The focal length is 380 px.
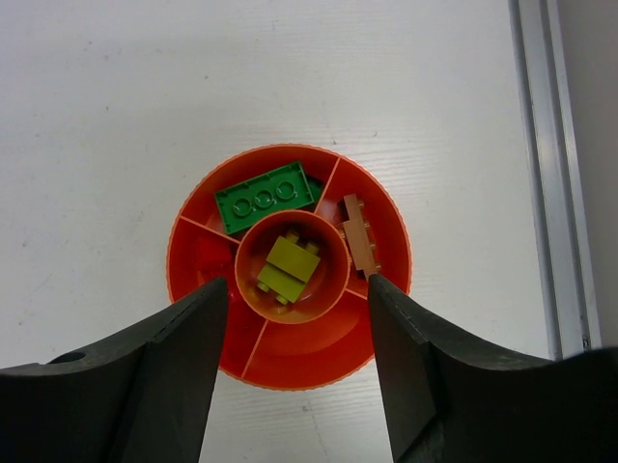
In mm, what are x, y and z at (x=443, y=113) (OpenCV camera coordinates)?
(120, -110, 344)

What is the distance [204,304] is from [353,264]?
0.450 feet

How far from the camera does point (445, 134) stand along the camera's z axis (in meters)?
0.343

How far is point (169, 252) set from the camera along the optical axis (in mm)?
224

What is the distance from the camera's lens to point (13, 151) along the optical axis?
1.021 ft

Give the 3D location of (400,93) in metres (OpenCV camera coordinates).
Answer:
(0.080, -0.127, 0.342)

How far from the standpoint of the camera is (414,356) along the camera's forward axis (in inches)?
3.23

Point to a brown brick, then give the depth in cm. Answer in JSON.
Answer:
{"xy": [362, 236], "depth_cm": 24.7}

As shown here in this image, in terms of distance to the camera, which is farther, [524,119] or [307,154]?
[524,119]

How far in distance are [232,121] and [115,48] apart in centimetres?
11.7

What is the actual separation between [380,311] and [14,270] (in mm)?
322

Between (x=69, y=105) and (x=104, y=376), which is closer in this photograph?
(x=104, y=376)

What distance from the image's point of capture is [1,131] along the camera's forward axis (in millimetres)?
311

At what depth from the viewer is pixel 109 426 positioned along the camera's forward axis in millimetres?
63

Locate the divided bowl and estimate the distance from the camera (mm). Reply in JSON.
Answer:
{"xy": [299, 352], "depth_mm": 280}

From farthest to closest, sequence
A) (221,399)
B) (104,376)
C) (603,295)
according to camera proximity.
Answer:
(603,295)
(221,399)
(104,376)

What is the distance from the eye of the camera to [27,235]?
308 mm

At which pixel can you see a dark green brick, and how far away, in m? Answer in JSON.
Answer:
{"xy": [266, 198], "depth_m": 0.265}

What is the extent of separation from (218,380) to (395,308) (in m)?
0.252

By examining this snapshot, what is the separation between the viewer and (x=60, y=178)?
1.027 feet
